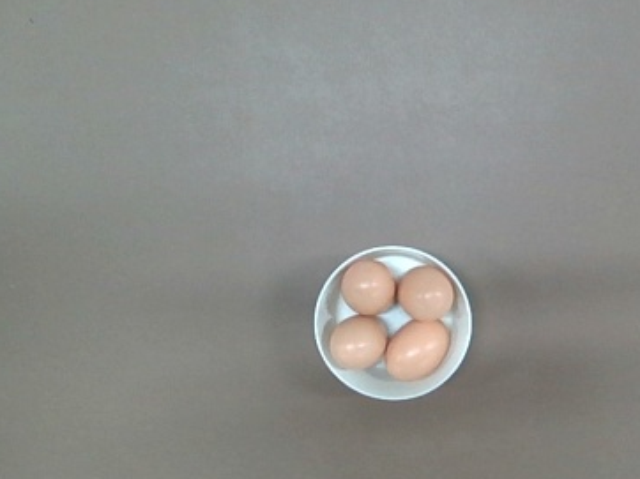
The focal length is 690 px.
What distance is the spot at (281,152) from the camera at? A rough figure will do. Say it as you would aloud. fifty-six centimetres
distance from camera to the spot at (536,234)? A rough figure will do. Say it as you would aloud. fifty-four centimetres
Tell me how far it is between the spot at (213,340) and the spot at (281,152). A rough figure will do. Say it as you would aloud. sixteen centimetres
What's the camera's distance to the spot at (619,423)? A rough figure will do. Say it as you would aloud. fifty-four centimetres
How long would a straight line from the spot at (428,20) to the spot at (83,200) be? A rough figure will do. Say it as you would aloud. thirty-one centimetres
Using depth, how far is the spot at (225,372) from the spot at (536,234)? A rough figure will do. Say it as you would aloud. twenty-eight centimetres
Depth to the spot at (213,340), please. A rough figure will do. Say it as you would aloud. fifty-eight centimetres
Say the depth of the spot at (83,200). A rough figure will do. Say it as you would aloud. fifty-nine centimetres
